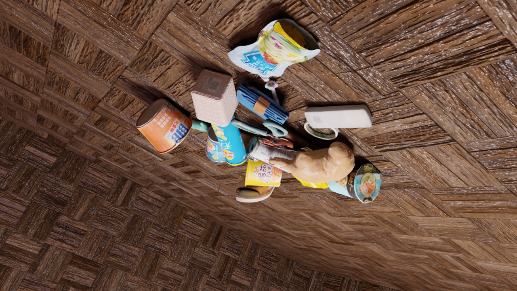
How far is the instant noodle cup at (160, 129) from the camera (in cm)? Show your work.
Edges: (146, 108), (181, 142)
Actual size across the view ≈ 15.2 cm
Size in the image = √((181 - 146)² + (142 - 108)²) = 49 px
Focal length ≈ 370 px
Depth = focal length × actual size / size in the image = 370 × 15.2 / 49 = 114.8 cm
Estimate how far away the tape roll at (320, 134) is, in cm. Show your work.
Edges: (304, 128), (337, 135)
Actual size across the view ≈ 8.6 cm
Size in the image = √((337 - 304)² + (135 - 128)²) = 34 px
Depth = focal length × actual size / size in the image = 370 × 8.6 / 34 = 93.6 cm
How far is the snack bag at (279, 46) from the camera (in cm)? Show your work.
Edges: (246, 71), (305, 29)
Actual size across the view ≈ 13.8 cm
Size in the image = √((305 - 246)² + (71 - 29)²) = 72 px
Depth = focal length × actual size / size in the image = 370 × 13.8 / 72 = 70.9 cm
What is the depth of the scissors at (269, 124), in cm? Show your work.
Edges: (230, 122), (287, 131)
Actual size across the view ≈ 14.6 cm
Size in the image = √((287 - 230)² + (131 - 122)²) = 58 px
Depth = focal length × actual size / size in the image = 370 × 14.6 / 58 = 93.1 cm
